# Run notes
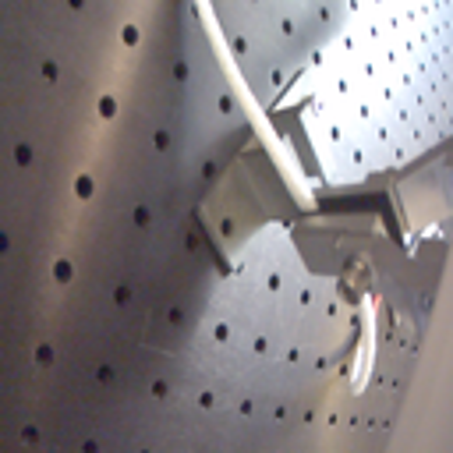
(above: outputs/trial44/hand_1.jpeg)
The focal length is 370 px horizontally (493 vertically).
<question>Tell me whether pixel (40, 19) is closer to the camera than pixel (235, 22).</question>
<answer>yes</answer>
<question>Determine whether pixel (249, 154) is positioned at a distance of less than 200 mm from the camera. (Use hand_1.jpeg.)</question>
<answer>yes</answer>
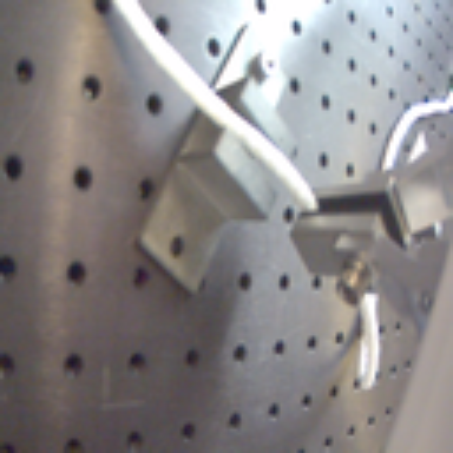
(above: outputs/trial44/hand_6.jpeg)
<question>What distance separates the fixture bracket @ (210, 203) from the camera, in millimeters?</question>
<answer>152 mm</answer>
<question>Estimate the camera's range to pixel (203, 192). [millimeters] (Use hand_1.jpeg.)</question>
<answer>163 mm</answer>
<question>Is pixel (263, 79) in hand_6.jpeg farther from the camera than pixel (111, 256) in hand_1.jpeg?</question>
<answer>yes</answer>
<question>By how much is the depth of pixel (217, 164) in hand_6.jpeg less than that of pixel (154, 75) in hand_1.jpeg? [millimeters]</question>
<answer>20 mm</answer>
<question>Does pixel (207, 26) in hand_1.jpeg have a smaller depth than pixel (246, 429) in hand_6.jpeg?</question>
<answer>yes</answer>
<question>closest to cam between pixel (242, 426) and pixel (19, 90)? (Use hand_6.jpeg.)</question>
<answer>pixel (19, 90)</answer>
